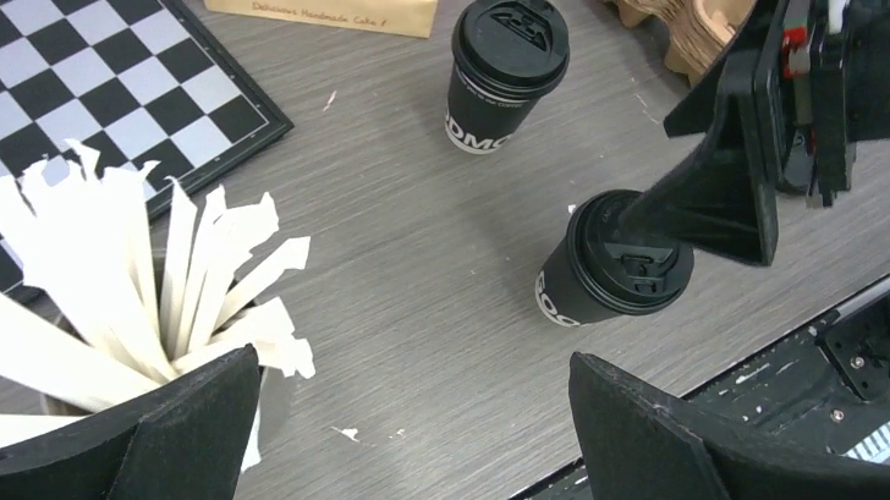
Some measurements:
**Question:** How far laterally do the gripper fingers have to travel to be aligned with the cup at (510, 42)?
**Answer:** 6.7 cm to the right

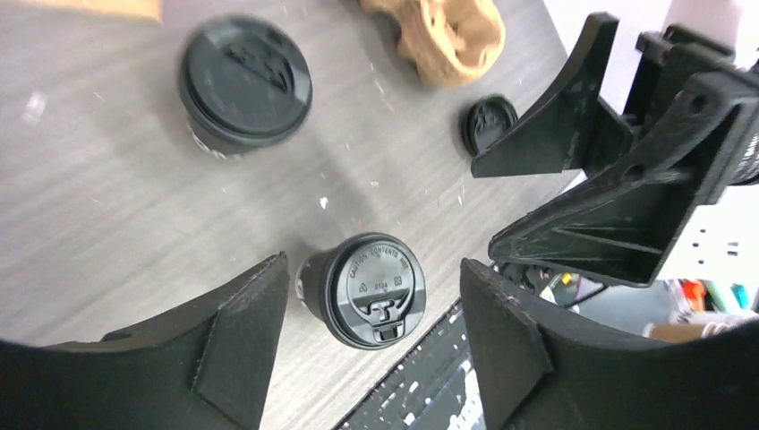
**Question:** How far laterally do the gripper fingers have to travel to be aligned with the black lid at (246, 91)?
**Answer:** 8.5 cm to the left

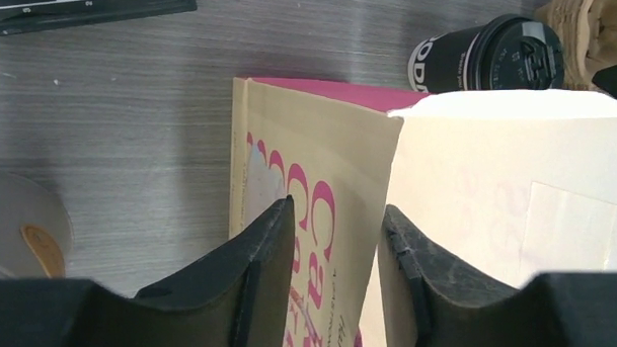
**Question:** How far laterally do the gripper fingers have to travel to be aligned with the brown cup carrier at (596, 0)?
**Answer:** 26.3 cm to the right

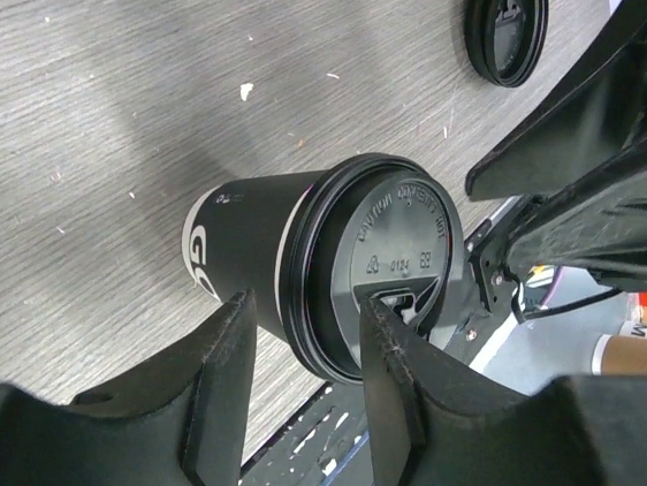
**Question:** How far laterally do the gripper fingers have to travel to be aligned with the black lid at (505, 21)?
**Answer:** 15.5 cm to the right

